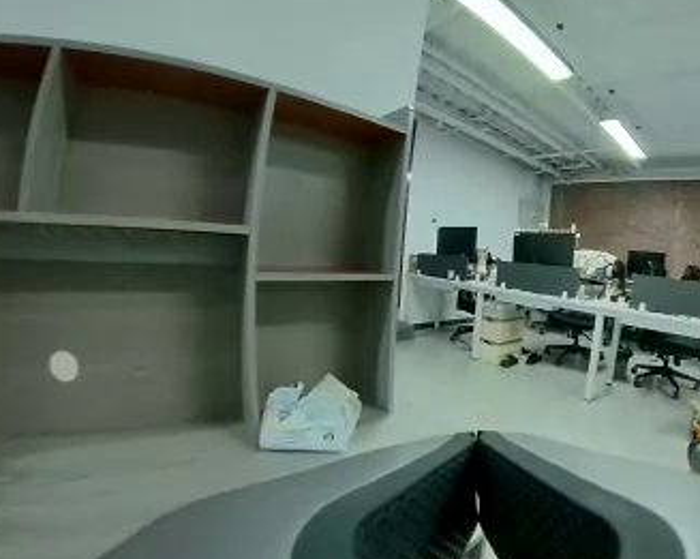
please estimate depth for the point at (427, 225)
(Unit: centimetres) About 400.5 cm from the camera.
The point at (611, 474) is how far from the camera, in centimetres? Maybe 5.6 cm.
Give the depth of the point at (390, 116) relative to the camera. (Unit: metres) 0.621 m, roughly.
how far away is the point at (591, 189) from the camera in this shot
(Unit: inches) 164.6 in.
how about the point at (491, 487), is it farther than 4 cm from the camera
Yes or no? Yes
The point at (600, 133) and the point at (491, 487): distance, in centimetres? Roughly 480.8 cm in a straight line.
